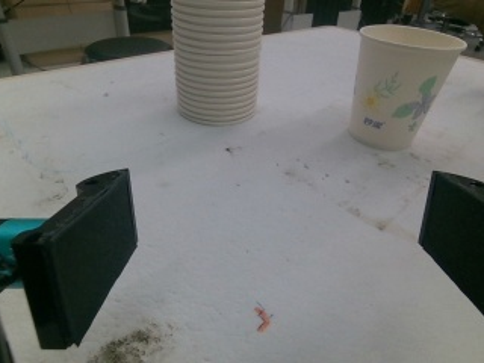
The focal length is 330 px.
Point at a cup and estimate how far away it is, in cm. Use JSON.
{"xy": [409, 55], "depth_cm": 21.2}
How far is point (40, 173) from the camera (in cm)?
20.2
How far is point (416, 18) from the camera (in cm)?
340.5
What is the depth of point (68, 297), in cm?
6.5
